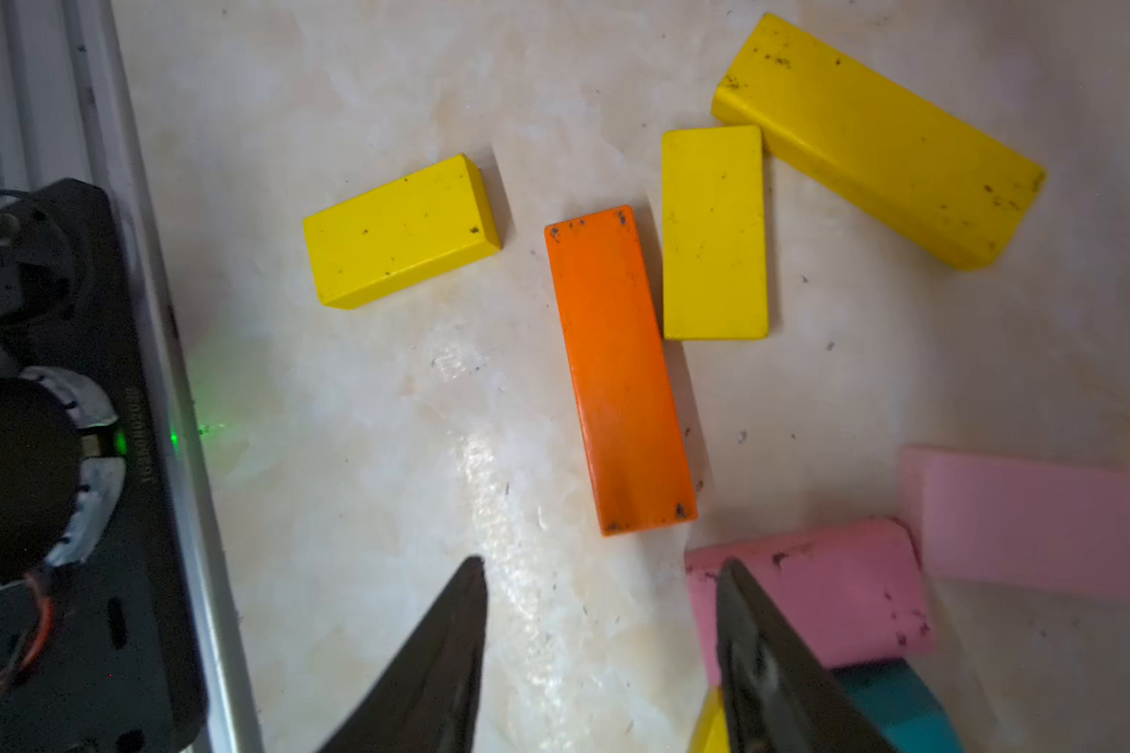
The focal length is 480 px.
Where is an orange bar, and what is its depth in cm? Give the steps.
Pixel: (634, 445)
Opposite edges: (573, 379), (664, 362)
Size in pixels = √((664 − 573)² + (379 − 362)²) = 93 px
Physical size ≈ 2.9 cm
Distance = focal length × physical size ÷ size in pixels = 480 × 2.9 ÷ 93 = 15.0 cm
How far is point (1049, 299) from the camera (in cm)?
14.5
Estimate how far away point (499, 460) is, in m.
0.164
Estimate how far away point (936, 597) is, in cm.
14.1
